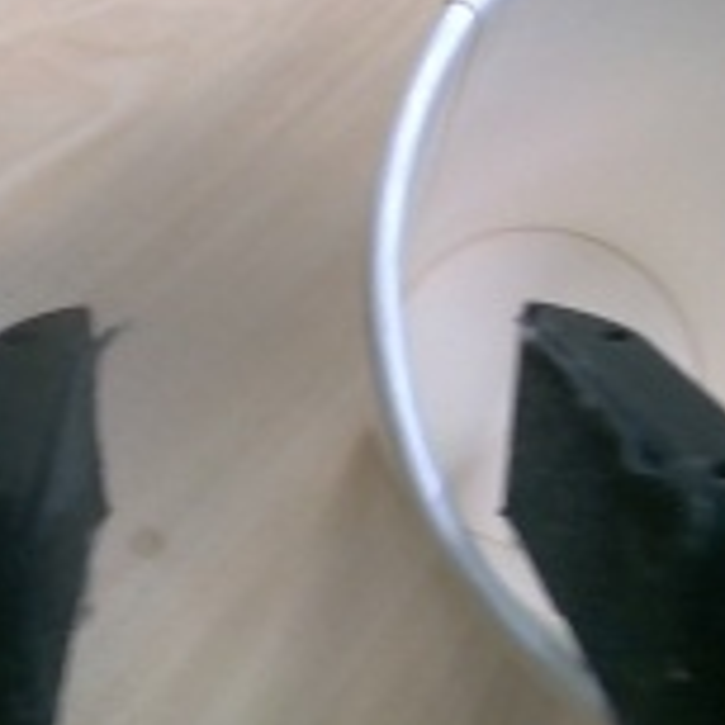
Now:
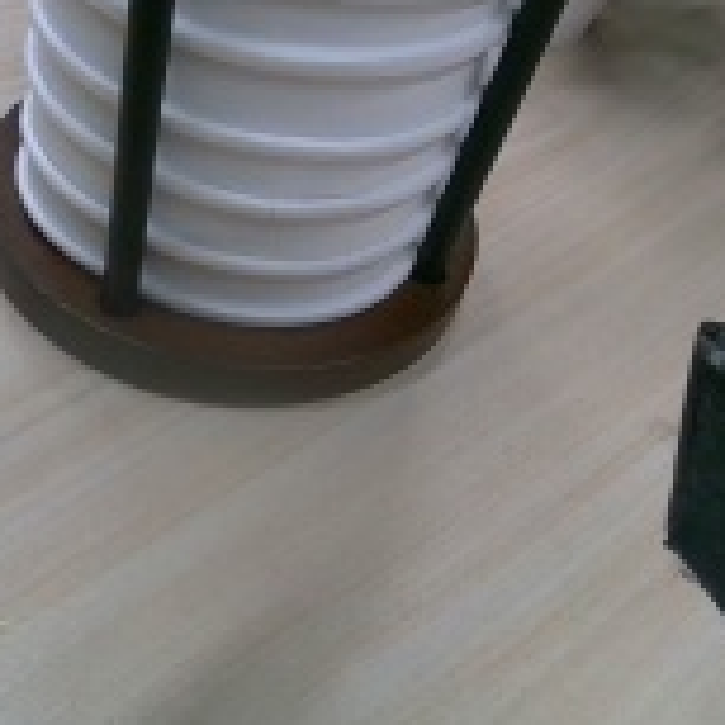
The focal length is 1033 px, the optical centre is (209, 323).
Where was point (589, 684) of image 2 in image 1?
out of view
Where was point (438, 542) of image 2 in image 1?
out of view
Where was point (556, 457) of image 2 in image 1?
hidden
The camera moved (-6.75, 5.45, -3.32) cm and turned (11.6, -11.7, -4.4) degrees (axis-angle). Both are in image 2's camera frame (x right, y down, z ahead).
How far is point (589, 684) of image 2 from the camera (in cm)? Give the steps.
Same point in image 1: out of view, so can't triangulate
Depth: about 16.4 cm
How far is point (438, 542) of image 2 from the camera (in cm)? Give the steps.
Same point in image 1: out of view, so can't triangulate
Depth: about 18.0 cm
